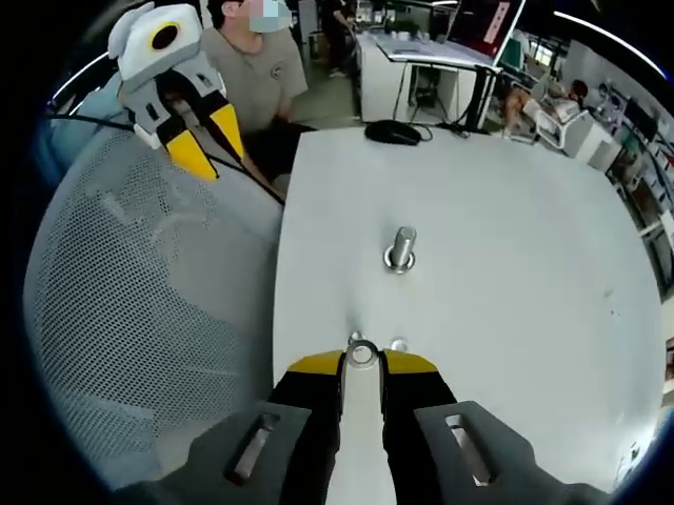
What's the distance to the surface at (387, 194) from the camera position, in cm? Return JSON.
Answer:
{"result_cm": 32.4}
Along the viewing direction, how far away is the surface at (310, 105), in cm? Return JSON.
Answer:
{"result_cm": 211.3}
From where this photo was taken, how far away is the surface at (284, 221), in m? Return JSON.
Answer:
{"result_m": 0.306}
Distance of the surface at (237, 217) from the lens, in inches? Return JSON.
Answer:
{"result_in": 9.9}
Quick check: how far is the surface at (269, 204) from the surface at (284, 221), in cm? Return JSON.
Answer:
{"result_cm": 3.7}
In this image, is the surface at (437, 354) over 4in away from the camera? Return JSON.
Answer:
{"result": true}
